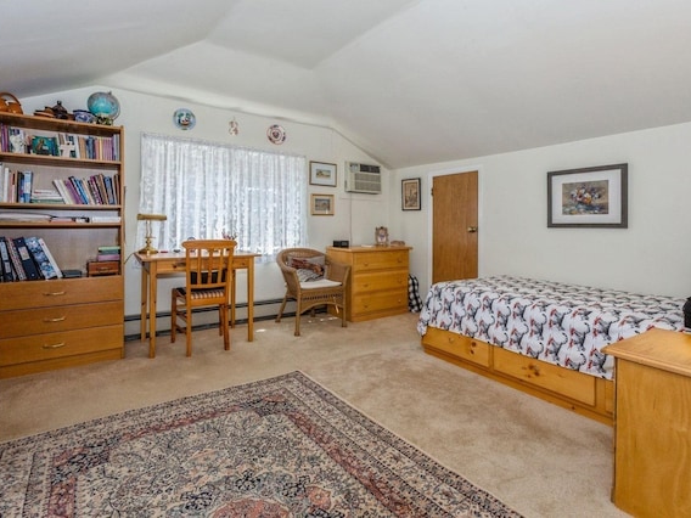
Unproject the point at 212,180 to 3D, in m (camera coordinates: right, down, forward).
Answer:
(-1.39, -0.82, 4.27)

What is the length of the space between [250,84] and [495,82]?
2.33m

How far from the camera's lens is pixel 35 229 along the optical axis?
3.45 metres

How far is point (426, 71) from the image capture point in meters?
3.37

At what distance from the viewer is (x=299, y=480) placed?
172 cm

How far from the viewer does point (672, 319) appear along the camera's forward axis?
2091 millimetres

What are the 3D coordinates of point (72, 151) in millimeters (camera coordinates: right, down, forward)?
(-2139, -846, 3253)

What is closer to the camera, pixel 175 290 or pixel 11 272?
pixel 11 272

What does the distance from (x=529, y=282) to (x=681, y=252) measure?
108 centimetres

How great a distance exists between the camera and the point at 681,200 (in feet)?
9.32

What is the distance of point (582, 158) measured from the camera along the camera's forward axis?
3454 mm

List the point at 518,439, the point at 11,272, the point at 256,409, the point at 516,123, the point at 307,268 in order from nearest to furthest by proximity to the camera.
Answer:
the point at 518,439, the point at 256,409, the point at 11,272, the point at 516,123, the point at 307,268

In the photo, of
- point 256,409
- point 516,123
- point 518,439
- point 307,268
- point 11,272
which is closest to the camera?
point 518,439

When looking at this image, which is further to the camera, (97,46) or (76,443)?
(97,46)

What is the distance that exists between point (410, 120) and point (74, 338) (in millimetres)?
3584

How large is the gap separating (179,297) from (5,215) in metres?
1.33

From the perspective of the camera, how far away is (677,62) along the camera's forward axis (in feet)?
7.85

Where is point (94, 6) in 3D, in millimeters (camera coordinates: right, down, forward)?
(-1281, -1291, 2114)

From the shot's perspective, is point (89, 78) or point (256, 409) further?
point (89, 78)

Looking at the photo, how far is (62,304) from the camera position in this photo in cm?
307

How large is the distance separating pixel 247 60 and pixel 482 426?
3522 mm

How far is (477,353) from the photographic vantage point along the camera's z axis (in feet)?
9.53

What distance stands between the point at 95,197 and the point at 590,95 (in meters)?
3.94
